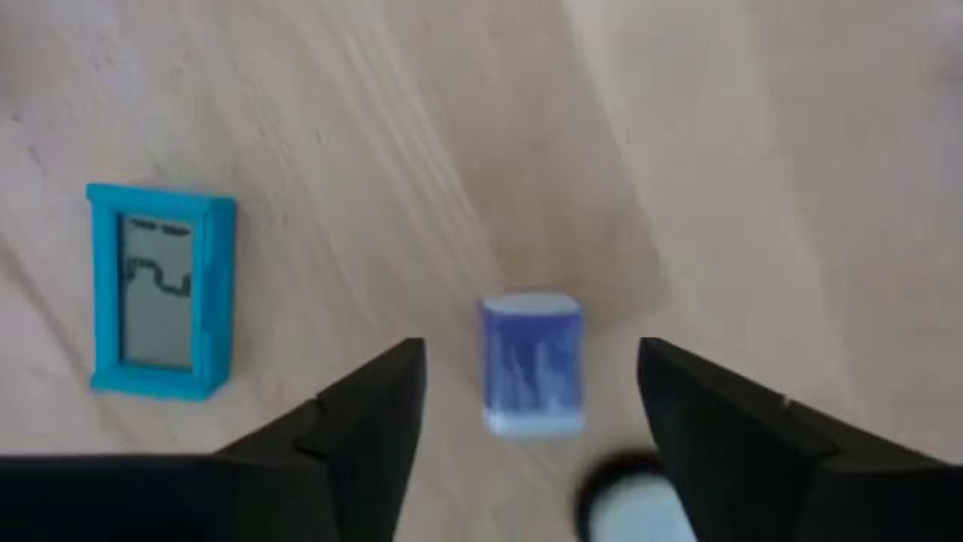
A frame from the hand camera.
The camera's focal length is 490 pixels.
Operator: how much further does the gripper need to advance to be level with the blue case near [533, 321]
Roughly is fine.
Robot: Approximately 2 centimeters.
